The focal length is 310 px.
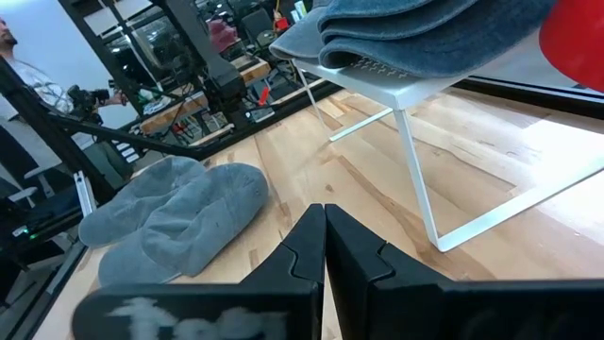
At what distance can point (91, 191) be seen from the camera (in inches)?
27.29

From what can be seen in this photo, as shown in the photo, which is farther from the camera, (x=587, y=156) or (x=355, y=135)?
(x=355, y=135)

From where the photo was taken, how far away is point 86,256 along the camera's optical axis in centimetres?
57.0

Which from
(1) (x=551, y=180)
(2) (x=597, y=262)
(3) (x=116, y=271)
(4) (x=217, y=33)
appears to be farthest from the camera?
(4) (x=217, y=33)

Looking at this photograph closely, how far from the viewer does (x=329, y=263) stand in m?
0.092

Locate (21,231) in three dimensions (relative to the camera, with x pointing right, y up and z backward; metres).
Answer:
(-0.678, -0.148, -0.739)

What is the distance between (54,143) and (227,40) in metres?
1.712

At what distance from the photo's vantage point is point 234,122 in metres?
0.742

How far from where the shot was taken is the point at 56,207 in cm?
216.5

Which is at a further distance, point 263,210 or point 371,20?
point 263,210

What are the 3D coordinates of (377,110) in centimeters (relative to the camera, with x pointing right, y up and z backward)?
(14.6, 11.4, -57.7)

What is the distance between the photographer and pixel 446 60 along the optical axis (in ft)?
0.607

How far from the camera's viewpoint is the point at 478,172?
0.331m

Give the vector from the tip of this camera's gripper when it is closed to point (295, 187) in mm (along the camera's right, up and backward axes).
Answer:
(-17, -7, -356)

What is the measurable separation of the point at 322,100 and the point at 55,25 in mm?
2443

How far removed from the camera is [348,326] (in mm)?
78

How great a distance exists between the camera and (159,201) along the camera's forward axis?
523 mm

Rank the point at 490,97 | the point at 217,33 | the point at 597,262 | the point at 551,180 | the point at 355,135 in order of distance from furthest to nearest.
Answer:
the point at 217,33 > the point at 355,135 > the point at 490,97 > the point at 551,180 > the point at 597,262

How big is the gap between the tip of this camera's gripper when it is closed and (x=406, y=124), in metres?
0.129

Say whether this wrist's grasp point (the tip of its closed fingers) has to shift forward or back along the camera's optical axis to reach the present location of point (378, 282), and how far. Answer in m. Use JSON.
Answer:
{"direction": "back", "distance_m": 0.050}

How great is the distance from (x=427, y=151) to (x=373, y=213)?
125 millimetres

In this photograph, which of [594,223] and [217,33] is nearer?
[594,223]

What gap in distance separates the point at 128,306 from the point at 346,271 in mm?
55

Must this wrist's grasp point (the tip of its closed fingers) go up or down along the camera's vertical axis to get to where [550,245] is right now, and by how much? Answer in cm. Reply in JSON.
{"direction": "down", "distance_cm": 3.8}

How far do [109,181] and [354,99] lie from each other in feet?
1.990

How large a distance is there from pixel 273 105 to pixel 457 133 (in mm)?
495

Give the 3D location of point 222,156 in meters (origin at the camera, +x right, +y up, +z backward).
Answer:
(-0.184, 0.034, -0.728)
